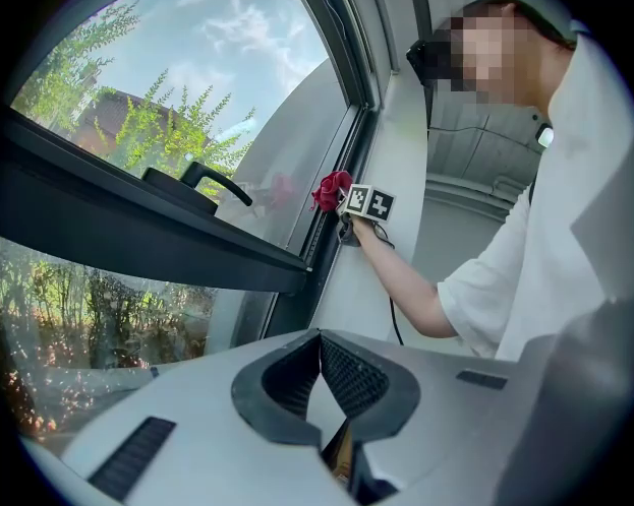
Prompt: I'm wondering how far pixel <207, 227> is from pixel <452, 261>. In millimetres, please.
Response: About 2254 mm

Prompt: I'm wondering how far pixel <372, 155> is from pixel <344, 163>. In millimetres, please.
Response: About 148 mm

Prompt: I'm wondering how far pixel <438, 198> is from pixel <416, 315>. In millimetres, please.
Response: About 2206 mm

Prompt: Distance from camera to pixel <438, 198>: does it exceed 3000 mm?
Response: No

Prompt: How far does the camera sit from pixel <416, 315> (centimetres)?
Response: About 25.5 cm

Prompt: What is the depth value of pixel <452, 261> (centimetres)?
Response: About 152.1 cm

